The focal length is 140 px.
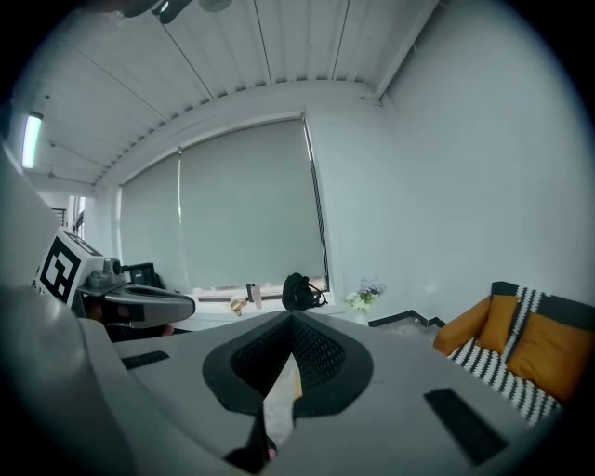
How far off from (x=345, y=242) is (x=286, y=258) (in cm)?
63.4

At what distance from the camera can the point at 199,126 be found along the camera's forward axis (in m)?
1.24

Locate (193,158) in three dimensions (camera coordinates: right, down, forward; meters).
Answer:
(-1.299, -1.070, 1.432)

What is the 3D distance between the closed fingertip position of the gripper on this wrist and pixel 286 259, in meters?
1.41

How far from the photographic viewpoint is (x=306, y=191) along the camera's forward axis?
1466 mm

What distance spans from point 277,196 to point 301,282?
91.3 centimetres

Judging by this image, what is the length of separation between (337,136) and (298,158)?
48.1cm

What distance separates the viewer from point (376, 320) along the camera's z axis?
1.27 meters

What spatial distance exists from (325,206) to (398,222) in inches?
29.88

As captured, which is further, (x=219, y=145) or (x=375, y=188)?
(x=219, y=145)

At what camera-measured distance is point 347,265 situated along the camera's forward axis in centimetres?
125.2

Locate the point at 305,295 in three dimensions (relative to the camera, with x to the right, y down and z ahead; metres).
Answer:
(0.098, 0.490, 1.227)

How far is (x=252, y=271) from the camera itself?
1507mm

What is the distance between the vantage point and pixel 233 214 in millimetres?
1472

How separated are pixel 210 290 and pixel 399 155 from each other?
2.76 meters

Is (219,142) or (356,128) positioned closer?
(356,128)

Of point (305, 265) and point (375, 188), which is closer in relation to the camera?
point (375, 188)

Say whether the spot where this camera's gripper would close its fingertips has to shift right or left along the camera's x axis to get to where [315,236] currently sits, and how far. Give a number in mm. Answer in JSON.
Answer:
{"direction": "right", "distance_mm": 233}

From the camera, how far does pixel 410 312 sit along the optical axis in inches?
48.69

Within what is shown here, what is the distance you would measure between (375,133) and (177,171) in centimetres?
247.9

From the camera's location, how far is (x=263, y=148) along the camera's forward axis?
4.666 ft

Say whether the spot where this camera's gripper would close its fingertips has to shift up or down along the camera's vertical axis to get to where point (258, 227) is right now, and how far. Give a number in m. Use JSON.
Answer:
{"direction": "up", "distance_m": 0.203}

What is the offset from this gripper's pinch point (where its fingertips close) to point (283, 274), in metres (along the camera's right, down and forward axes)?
(-0.119, 0.314, 1.405)

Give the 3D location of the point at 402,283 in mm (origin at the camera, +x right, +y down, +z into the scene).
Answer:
(1126, 439, 1233)

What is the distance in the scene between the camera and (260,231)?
4.870ft
